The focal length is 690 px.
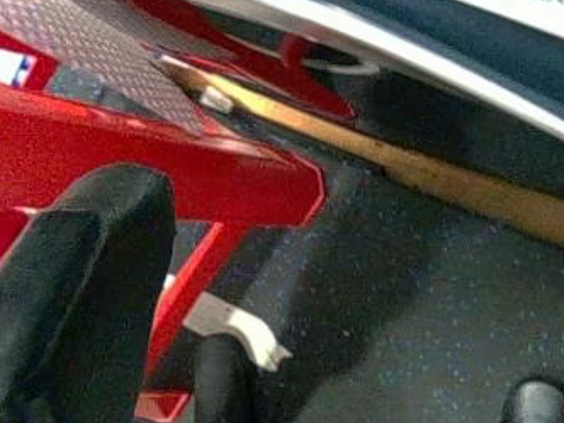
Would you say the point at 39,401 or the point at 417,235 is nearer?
the point at 39,401

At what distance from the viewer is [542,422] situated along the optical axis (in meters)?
0.586

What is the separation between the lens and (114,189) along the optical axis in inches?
3.39

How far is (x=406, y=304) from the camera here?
2.234 feet

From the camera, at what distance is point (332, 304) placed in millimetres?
716

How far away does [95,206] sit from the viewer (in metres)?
0.080

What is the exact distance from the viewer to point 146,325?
90 mm

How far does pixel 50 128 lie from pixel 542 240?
0.440 m

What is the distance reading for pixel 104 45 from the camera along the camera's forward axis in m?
0.388

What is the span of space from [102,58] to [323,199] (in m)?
0.374

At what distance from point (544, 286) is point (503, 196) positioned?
8.7 cm

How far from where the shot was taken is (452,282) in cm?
66.3

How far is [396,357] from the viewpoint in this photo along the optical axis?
68.4 cm

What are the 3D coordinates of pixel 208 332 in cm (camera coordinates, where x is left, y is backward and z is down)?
(8.2, -78.0, 13.1)

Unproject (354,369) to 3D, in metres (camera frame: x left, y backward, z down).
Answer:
(-0.072, -0.702, 0.155)

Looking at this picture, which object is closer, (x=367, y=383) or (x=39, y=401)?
(x=39, y=401)

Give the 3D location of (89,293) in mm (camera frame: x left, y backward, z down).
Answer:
(19, -70, 8)

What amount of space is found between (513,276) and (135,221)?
1.984ft

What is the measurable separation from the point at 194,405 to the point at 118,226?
28.33 inches

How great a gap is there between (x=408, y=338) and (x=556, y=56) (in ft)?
1.790

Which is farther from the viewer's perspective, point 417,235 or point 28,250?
point 417,235
